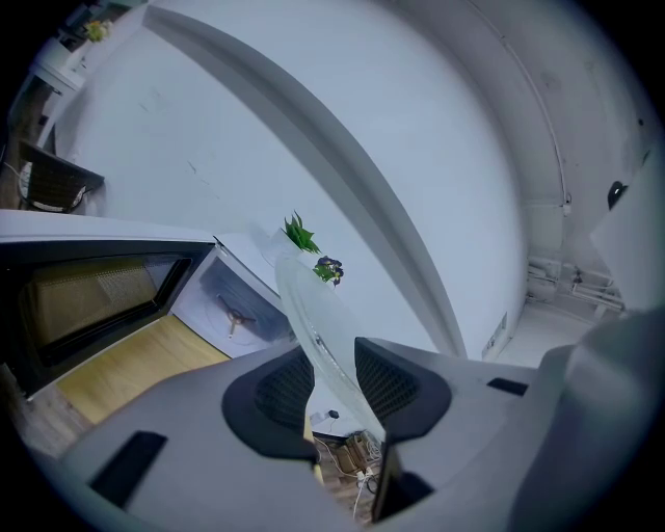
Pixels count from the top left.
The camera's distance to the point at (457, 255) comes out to twenty-seven inches.
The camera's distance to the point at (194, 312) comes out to thirteen inches.
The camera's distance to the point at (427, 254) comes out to twenty-five inches.
